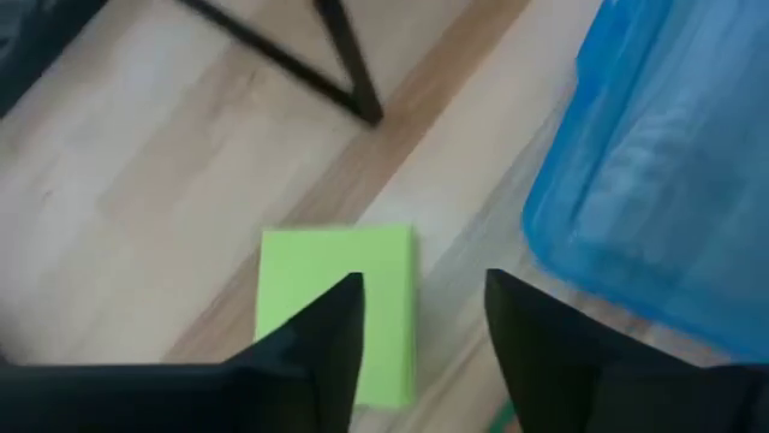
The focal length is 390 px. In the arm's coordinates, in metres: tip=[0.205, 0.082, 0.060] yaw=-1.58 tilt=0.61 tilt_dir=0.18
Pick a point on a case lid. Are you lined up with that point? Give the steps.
Case lid: pixel (649, 181)
Spot straight below the gripper: (431, 301)
Offset right in the picture ≈ 0.103 m
Offset up in the picture ≈ 0.053 m
Picture right, in the arm's axes = (cos(yaw), sin(yaw)) = (cos(-1.58), sin(-1.58)) = (-0.009, -1.000)
Picture up, in the arm's axes = (-sin(yaw), cos(yaw)) = (1.000, -0.009)
Move = offset right × picture right + offset up × picture up = 0.103 × (-0.009, -1.000) + 0.053 × (1.000, -0.009) = (0.052, -0.103) m
Target = tip + move = (0.205, 0.082) + (0.052, -0.103) = (0.257, -0.021) m
Distance to move = √(0.052² + (-0.103)²) = 0.115 m
Lined up (within 0.02 m)? 0.115 ≥ 0.02, so no
